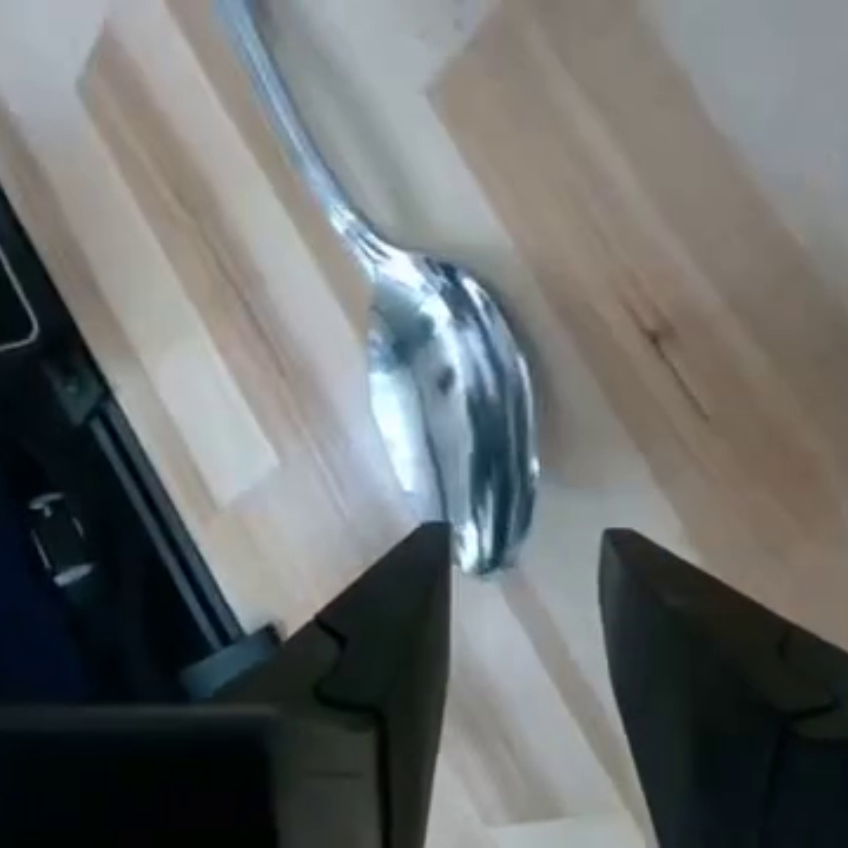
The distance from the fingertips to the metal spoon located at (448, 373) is 1.5in.
